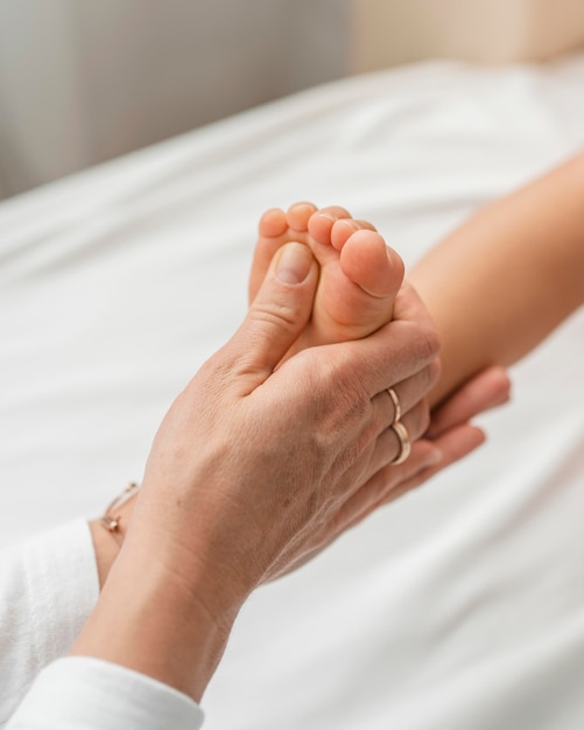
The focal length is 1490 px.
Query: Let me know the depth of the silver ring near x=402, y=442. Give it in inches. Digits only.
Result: 27.4
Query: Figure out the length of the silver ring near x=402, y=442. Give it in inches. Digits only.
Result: 0.7
